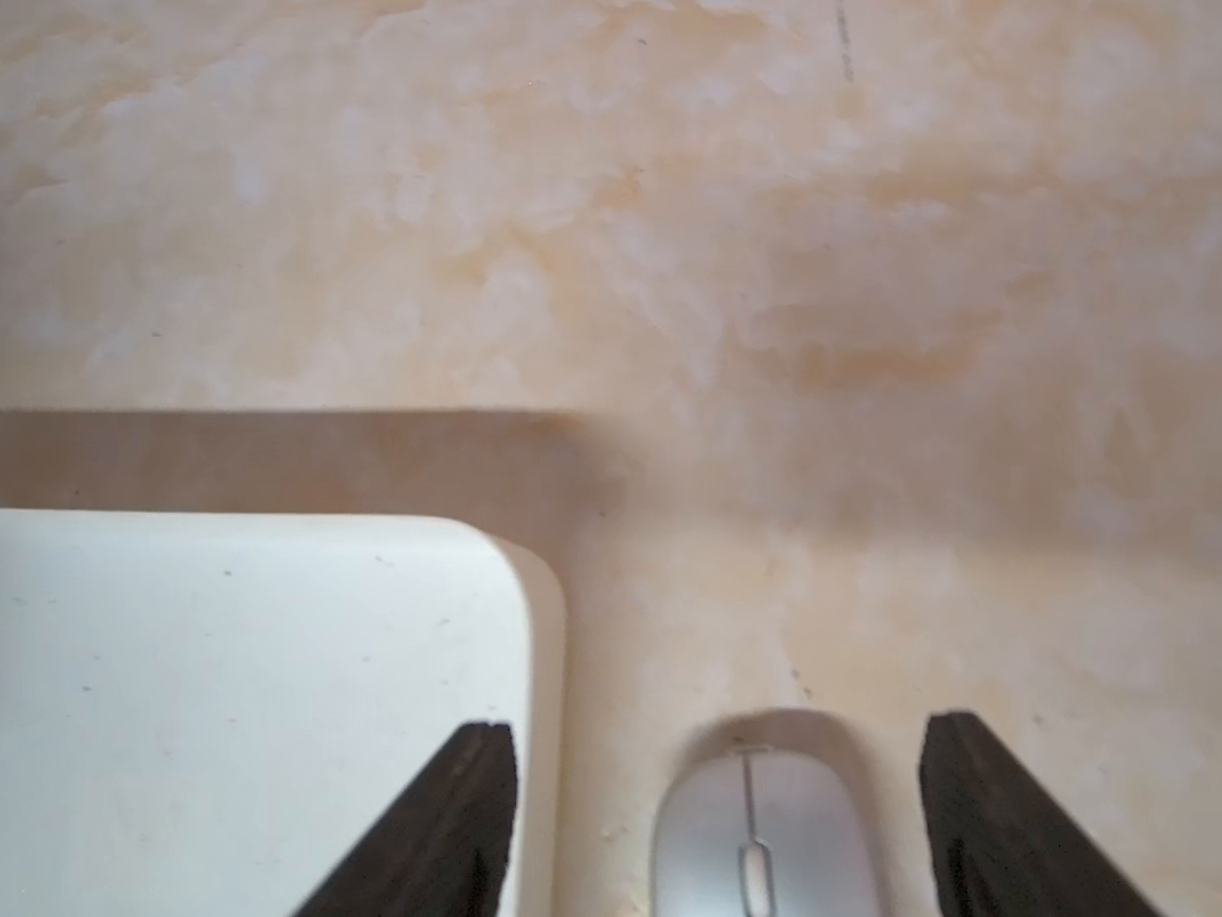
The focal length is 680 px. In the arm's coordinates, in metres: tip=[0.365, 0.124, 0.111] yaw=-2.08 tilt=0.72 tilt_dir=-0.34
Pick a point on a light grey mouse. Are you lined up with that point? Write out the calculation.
Light grey mouse: pixel (767, 899)
Spot straight below the gripper: (760, 673)
Error right in the picture ~ 0.003 m
Error up in the picture ~ -0.046 m
Picture right, in the arm's axes = (cos(yaw), sin(yaw)) = (cos(-2.08), sin(-2.08)) = (-0.487, -0.873)
Picture up, in the arm's axes = (-sin(yaw), cos(yaw)) = (0.873, -0.487)
Move = error right * picture right + error up * picture up = 0.003 * (-0.487, -0.873) + (-0.046) * (0.873, -0.487) = (-0.042, 0.020) m
New position = tip + move = (0.365, 0.124) + (-0.042, 0.020) = (0.323, 0.144) m
Length of the move = sqrt((-0.042)**2 + 0.020**2) = 0.047 m
Lined up (within 0.02 m)? 0.047 >= 0.02, so no
